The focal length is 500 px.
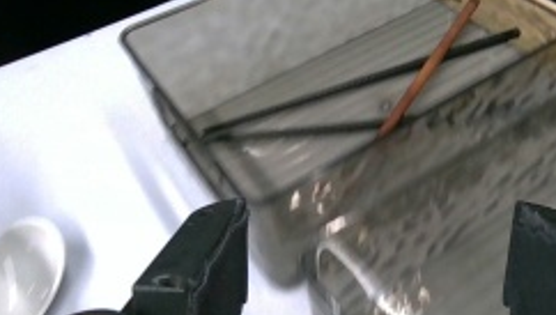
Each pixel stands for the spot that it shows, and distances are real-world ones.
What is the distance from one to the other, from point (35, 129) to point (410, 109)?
25.9cm

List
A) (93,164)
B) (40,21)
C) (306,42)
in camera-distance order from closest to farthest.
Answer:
(93,164)
(306,42)
(40,21)

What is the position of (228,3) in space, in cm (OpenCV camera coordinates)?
(-2.9, -9.3, 31.6)

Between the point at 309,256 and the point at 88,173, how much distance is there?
204mm

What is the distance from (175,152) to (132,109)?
6.0 centimetres

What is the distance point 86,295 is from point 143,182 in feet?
0.26

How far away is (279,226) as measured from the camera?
0.685ft

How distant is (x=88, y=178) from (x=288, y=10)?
0.17 meters

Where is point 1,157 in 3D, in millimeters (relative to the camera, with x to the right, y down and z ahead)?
(-184, 1, 354)

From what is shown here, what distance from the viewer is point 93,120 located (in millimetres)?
367

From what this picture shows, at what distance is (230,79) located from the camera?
1.150ft

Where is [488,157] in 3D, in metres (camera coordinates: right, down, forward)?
(0.094, 0.000, 0.216)

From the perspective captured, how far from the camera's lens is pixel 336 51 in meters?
0.38

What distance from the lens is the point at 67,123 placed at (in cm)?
36.8

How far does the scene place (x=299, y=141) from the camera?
32.1cm

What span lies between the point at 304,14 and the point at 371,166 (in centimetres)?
17.0

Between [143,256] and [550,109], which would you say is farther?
[143,256]

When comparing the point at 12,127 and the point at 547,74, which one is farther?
the point at 12,127

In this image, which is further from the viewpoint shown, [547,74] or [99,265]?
[99,265]

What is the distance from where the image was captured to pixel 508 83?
238 mm

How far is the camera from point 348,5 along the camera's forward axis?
0.37m

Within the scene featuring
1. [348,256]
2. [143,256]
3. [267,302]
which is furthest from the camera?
[143,256]

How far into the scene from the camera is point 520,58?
0.23 metres
